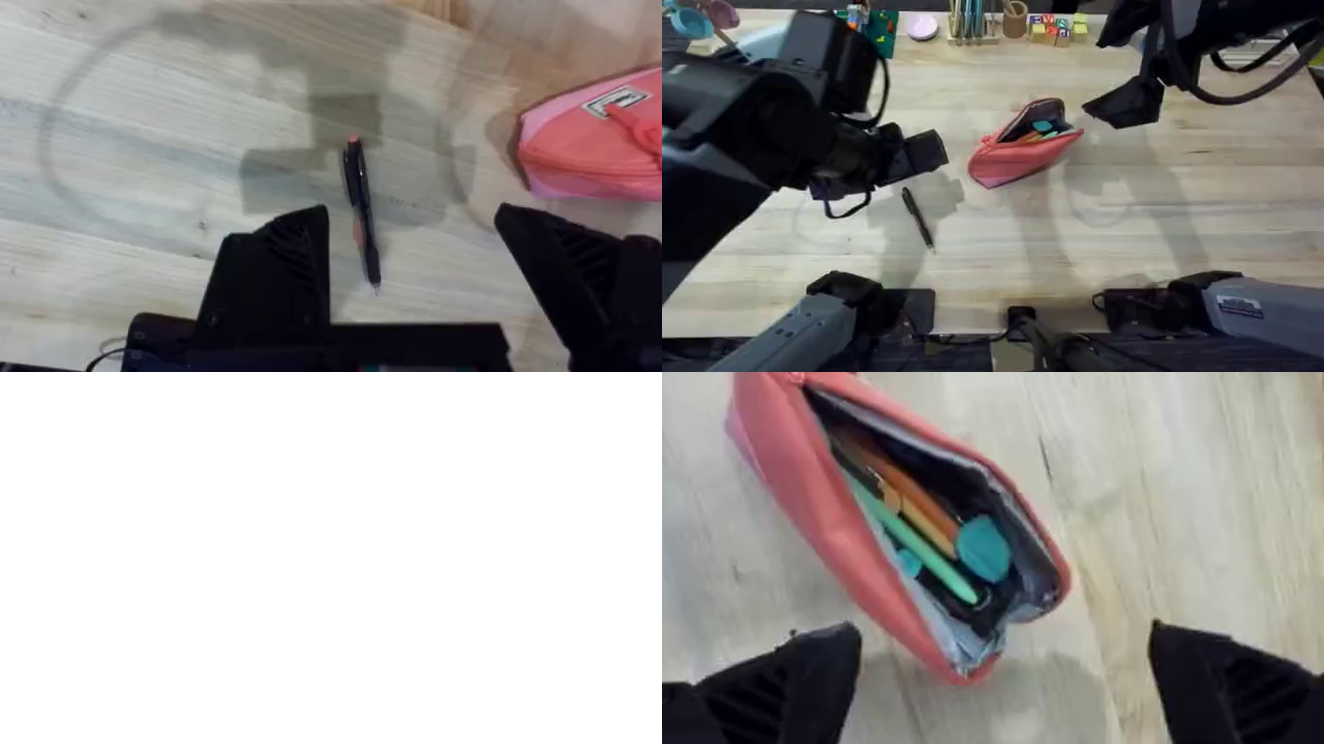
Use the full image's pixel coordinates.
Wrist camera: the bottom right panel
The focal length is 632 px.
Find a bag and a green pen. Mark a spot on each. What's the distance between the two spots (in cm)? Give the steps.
Bag: pixel (788, 472), depth ≈ 33.0 cm
Green pen: pixel (932, 555), depth ≈ 37.3 cm
Difference in the image plane ≈ 8.1 cm
Depth difference = 37.3 − 33.0 = 4.3 cm
Distance = √(difference in the image plane² + depth difference²) = √(8.1² + 4.3²) = 9.2 cm
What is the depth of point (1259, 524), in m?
0.46
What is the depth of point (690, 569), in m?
0.38
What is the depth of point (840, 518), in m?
0.33
